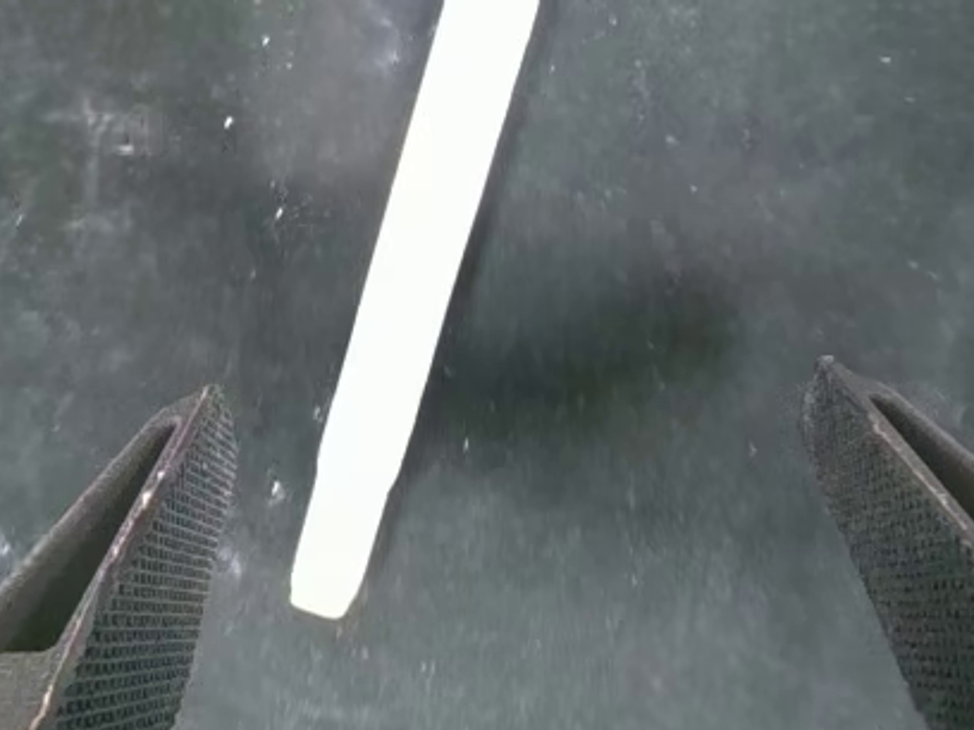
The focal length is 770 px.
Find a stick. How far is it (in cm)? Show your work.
Pixel: (411, 285)
Edges: (364, 290), (446, 313)
Size in pixels = √((446 − 364)² + (313 − 290)²) = 85 px
Physical size ≈ 1.7 cm
Depth = focal length × physical size ÷ size in pixels = 770 × 1.7 ÷ 85 = 15.4 cm
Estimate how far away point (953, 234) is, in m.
0.15
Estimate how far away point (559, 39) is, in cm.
14.7
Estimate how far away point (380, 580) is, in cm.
16.8
